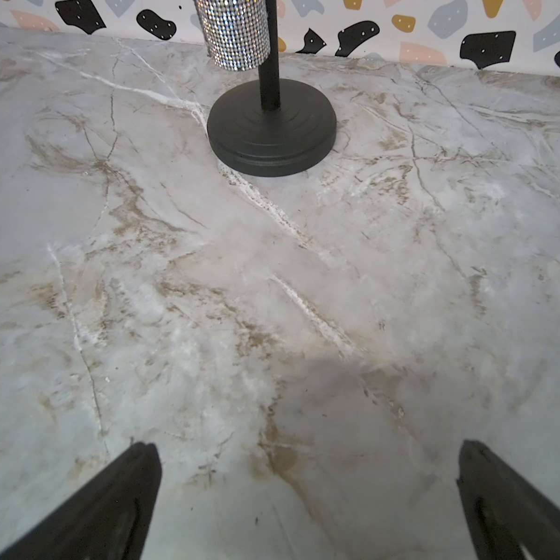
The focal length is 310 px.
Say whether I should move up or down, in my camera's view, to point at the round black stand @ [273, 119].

up

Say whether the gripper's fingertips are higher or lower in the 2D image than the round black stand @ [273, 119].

lower

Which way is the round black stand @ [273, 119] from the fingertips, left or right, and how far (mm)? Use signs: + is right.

-31

